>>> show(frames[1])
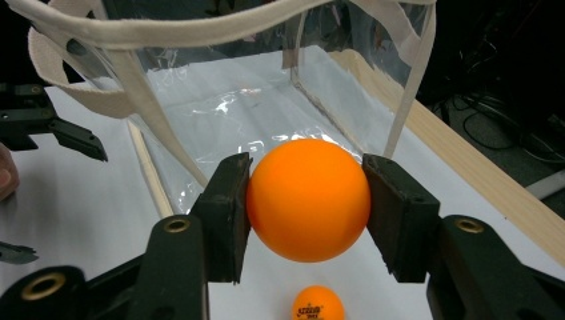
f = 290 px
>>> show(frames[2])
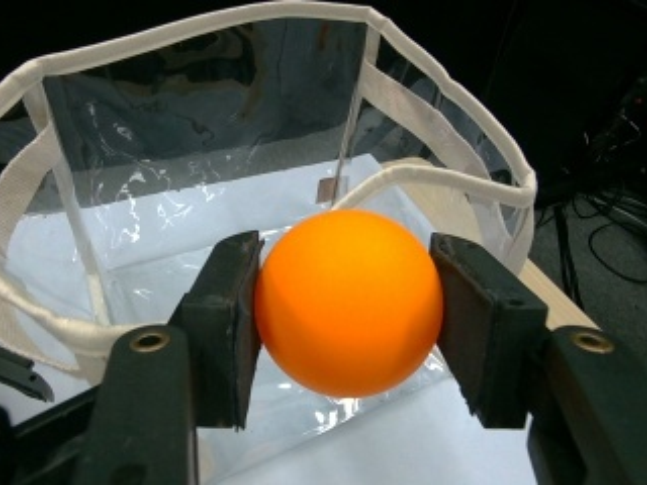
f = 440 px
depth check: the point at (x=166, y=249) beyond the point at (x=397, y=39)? Yes.
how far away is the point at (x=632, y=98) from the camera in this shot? About 58.3 in.
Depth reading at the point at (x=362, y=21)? About 12.0 in.
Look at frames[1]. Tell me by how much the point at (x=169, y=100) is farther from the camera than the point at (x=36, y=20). About 9.9 in.
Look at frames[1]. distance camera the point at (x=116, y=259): About 9.7 in.
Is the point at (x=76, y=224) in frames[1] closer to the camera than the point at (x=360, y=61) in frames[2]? Yes.
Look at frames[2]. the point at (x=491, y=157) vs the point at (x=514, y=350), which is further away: The point at (x=491, y=157).
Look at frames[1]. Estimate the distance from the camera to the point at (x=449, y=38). About 51.6 in.
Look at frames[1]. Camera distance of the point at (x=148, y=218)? About 10.9 in.
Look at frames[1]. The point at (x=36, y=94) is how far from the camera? About 8.1 in.
